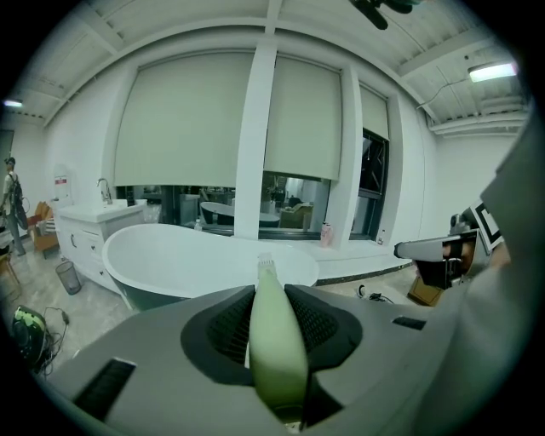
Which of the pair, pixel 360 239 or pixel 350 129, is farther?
pixel 360 239

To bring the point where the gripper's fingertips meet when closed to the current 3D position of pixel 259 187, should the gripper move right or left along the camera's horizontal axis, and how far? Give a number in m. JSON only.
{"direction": "left", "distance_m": 0.110}

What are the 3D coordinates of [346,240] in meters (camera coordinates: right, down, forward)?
(0.739, 0.224, 1.178)

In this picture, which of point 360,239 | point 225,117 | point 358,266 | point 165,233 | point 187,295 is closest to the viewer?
point 187,295

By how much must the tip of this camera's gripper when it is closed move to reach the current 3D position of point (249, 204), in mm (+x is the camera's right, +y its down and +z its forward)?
(-192, -160, 892)

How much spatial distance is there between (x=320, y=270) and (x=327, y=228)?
438 mm

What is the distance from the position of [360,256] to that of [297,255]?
89.0cm

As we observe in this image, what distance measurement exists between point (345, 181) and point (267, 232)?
96.7 cm

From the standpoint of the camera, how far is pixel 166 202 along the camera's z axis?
1.101 metres

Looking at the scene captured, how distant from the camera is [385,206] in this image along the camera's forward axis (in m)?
1.402

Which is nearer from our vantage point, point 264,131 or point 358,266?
point 264,131

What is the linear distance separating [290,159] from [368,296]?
1530 millimetres

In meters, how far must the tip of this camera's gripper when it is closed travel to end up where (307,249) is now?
1.204

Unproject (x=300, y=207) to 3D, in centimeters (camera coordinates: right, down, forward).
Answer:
(31.8, -12.5, 144.8)

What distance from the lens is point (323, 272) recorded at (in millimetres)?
1239

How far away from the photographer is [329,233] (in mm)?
1204

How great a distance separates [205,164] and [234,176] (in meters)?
0.283

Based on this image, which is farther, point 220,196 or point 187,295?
point 220,196

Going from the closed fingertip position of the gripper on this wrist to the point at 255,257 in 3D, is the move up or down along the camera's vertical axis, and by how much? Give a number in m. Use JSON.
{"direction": "down", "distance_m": 0.265}

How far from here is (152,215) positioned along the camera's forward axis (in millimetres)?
1099

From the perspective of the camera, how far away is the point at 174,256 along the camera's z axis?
807 millimetres

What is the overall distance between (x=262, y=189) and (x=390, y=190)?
164.9 centimetres

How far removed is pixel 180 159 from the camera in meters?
0.962

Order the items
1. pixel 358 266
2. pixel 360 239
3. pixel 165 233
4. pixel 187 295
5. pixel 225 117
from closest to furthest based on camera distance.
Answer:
pixel 187 295 < pixel 165 233 < pixel 225 117 < pixel 358 266 < pixel 360 239

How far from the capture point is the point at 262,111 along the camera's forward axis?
0.852m

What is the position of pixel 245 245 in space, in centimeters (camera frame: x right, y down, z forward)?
(-21.3, 22.0, 100.5)

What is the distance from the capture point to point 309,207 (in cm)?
146.5
